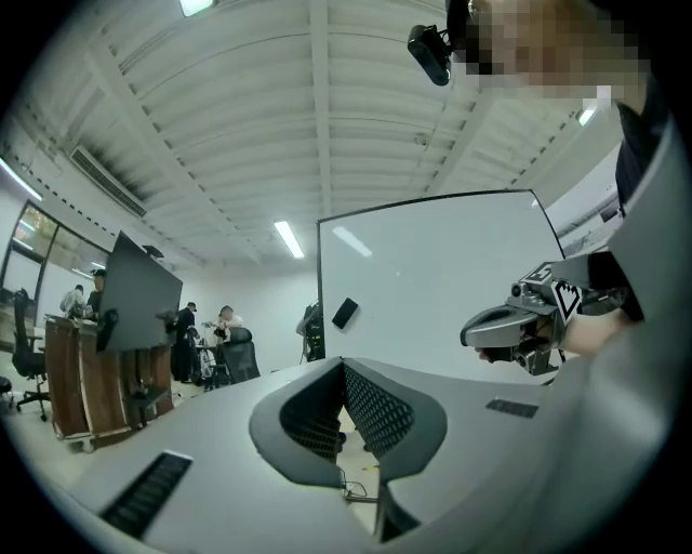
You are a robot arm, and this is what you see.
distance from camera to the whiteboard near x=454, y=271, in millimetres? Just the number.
546
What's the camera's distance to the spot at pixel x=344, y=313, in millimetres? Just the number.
584
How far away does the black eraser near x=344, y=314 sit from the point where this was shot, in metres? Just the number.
0.583
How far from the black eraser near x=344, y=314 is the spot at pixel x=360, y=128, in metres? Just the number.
1.756
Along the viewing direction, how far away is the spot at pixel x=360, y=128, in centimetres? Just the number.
129.4
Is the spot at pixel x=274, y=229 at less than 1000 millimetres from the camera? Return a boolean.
False
